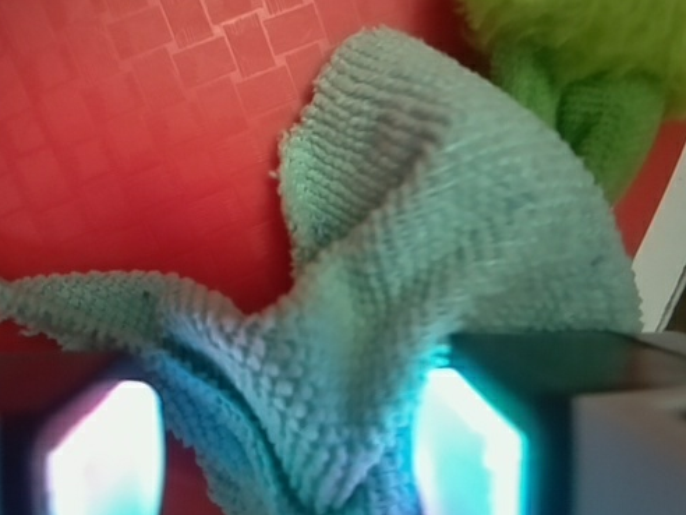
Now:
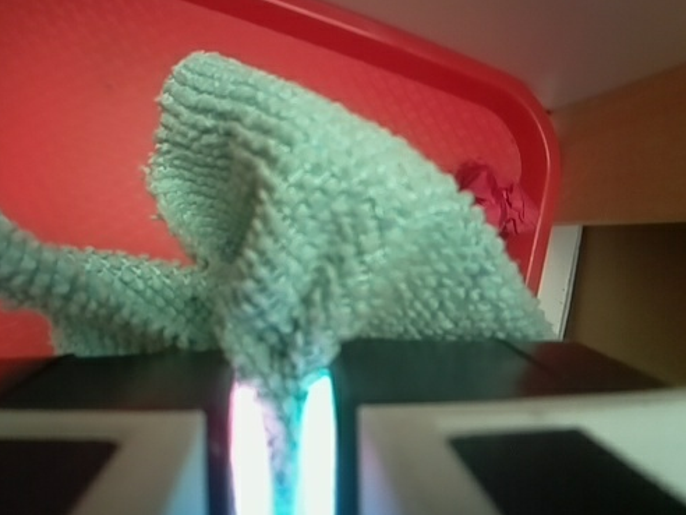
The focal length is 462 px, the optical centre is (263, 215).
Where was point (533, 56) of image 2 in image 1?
out of view
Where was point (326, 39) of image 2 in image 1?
out of view
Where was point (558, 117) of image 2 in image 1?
out of view
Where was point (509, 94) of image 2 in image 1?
out of view
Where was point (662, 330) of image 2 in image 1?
out of view
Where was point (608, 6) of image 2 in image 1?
out of view
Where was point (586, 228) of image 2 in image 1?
out of view
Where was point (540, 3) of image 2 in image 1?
out of view
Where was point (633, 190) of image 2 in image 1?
out of view
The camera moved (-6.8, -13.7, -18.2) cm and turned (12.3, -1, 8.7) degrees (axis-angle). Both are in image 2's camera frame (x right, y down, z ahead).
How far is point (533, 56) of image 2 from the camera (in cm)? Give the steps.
Match in image 1: out of view, so can't triangulate
Depth by eye ≈ 24.7 cm
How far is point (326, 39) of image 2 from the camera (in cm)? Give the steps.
Match in image 1: out of view, so can't triangulate
Depth by eye ≈ 26.8 cm
